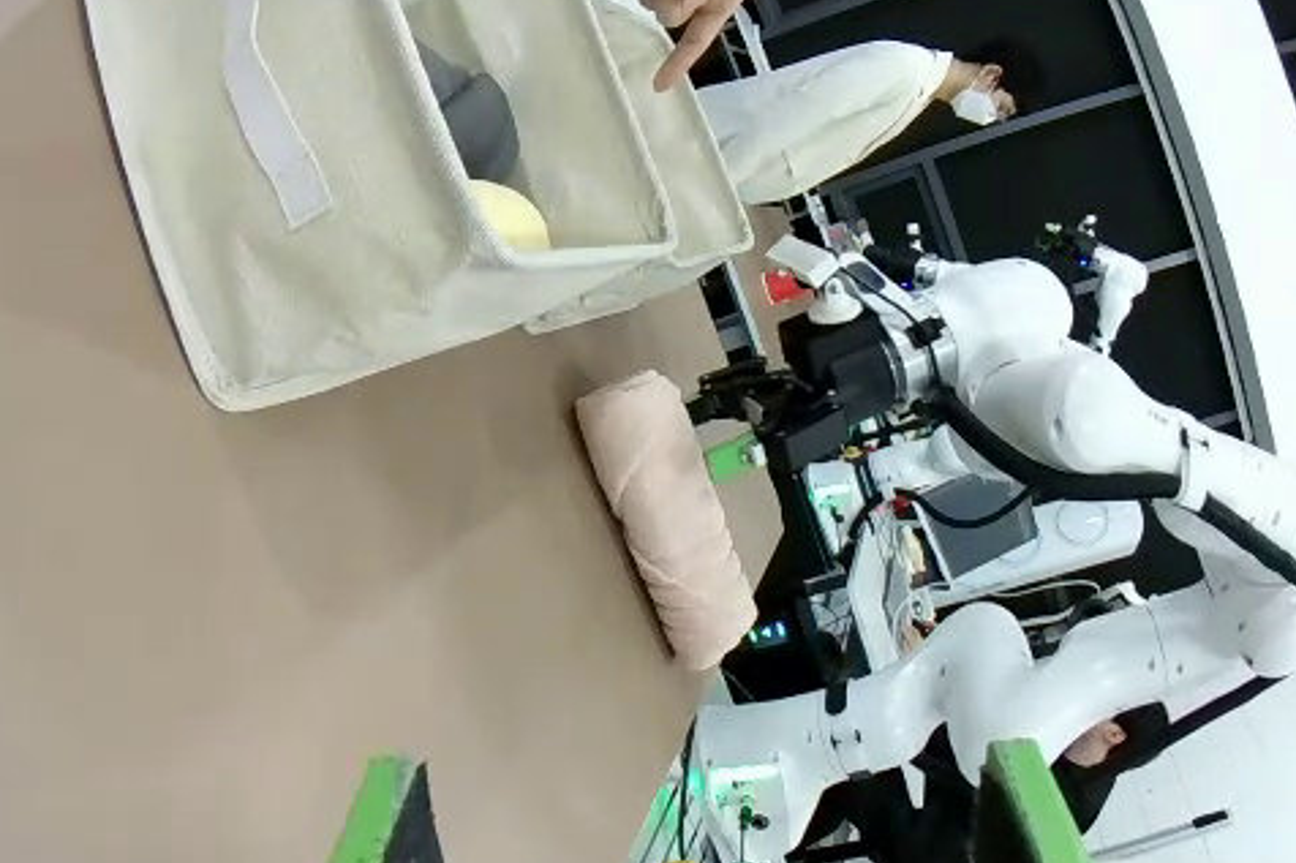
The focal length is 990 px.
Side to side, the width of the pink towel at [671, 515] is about 7.6 cm.
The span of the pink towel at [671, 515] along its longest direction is 21.4 cm.
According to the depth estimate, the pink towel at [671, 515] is 68.8 cm from the camera.
